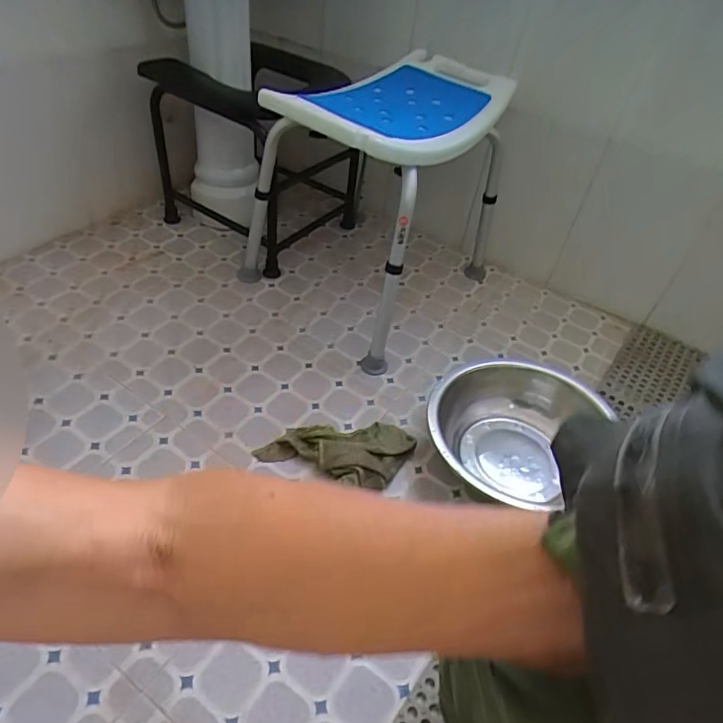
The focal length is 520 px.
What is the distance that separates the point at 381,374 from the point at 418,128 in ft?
1.61

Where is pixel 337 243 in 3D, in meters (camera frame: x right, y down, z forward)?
(-0.068, -0.337, 1.483)

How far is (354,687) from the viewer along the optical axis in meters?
0.65

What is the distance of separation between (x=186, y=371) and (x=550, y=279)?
0.98 m

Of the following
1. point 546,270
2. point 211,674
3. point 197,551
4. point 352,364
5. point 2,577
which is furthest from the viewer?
point 546,270

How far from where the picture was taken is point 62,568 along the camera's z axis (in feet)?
0.67

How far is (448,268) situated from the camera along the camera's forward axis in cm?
143.3

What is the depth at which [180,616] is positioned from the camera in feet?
0.79

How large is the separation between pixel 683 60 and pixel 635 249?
1.324ft

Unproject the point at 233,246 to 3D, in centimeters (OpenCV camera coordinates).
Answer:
(-34.2, -30.6, 138.0)

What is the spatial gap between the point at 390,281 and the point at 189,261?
594 mm

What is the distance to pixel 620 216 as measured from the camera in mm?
1250

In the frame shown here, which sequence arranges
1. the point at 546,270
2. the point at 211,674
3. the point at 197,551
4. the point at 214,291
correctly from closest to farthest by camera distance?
the point at 197,551 → the point at 211,674 → the point at 214,291 → the point at 546,270

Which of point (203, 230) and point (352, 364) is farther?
point (203, 230)

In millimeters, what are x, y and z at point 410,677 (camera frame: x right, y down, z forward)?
(64, 409, 670)

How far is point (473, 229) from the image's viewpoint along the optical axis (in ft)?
4.63

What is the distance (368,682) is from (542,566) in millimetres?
561

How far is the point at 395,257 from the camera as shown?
3.125 ft

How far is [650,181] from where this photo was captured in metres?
1.17

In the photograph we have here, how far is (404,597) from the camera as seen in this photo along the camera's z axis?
0.690 ft

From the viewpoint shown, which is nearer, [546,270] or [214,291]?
[214,291]

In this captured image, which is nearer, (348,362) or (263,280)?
(348,362)

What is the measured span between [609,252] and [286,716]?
1215mm
